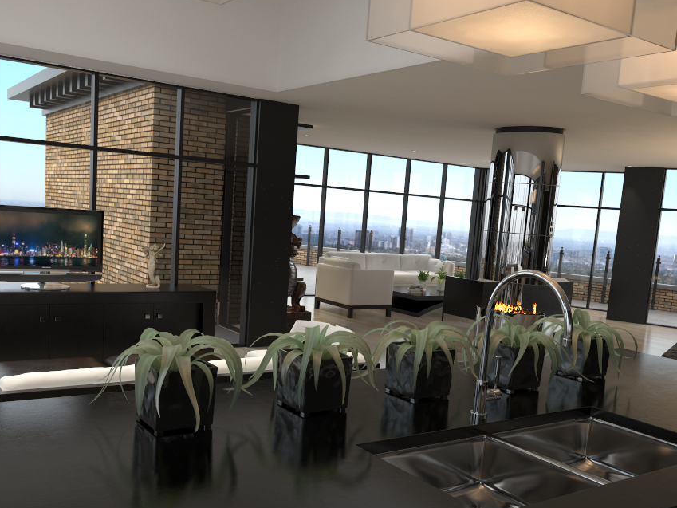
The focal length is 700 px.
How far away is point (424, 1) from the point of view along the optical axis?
1.71m

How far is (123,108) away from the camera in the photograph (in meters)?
7.05

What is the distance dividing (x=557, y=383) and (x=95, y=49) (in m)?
5.26

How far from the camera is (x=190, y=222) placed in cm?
752

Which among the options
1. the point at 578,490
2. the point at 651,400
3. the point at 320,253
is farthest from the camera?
the point at 320,253

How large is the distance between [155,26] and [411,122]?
11.3 feet

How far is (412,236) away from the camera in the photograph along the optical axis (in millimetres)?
14478

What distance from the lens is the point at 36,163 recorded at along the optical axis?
6626 mm

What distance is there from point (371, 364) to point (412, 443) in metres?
0.26

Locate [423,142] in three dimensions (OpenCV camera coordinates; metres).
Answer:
(1.31, -1.70, 10.99)

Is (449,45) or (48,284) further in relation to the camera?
(48,284)

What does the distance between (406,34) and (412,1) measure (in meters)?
0.22

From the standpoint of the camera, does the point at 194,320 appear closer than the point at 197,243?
Yes

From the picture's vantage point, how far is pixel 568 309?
1.65m

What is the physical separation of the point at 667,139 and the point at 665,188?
4.09 meters

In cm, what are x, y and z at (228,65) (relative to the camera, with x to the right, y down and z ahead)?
(-105, -179, 693)

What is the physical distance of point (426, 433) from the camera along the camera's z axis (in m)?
1.72

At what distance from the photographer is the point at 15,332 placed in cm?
597

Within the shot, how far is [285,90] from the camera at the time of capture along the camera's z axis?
711 centimetres

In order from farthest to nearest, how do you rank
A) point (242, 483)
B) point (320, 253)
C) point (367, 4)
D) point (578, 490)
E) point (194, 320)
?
point (320, 253), point (194, 320), point (367, 4), point (578, 490), point (242, 483)

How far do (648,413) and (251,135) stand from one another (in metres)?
6.34

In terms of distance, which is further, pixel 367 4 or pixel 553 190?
pixel 553 190

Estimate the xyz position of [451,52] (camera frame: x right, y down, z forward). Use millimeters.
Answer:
(324, -573, 2062)
